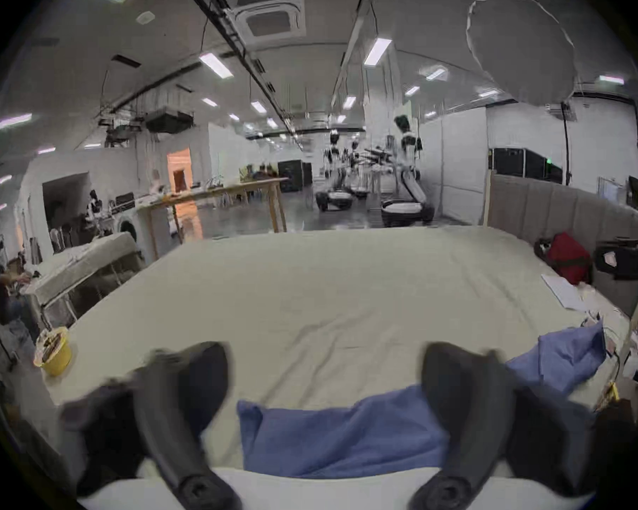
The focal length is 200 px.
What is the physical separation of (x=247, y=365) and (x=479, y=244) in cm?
103.3

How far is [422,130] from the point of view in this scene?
10.329ft

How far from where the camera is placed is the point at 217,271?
2.342 feet

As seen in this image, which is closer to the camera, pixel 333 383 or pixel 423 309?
pixel 333 383

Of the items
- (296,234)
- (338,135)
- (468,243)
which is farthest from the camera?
(338,135)

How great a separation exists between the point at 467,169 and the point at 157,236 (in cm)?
440.8

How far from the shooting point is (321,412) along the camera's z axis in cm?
22.8

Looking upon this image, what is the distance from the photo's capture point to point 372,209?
151.02 inches

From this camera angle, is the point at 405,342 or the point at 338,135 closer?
the point at 405,342

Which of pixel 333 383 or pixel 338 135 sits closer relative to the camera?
pixel 333 383

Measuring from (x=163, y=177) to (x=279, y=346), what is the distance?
849.3 centimetres

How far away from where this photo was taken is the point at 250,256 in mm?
842

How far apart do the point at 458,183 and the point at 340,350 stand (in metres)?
3.320

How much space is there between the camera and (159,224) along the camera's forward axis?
2.096m

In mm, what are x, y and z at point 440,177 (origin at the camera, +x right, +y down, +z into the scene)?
(2129, -1366, 2923)

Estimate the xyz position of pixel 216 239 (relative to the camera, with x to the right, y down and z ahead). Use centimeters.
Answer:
(-62.4, -9.4, 112.2)

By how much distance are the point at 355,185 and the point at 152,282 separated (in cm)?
492.6

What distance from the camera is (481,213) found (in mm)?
2160

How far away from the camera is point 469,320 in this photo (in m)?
0.358

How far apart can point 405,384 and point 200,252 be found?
1029 millimetres

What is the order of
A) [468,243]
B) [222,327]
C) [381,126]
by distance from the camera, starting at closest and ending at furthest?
[222,327] → [468,243] → [381,126]

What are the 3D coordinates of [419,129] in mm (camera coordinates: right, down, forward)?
(2050, -2572, 3235)

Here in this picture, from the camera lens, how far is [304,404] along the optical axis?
24.9cm
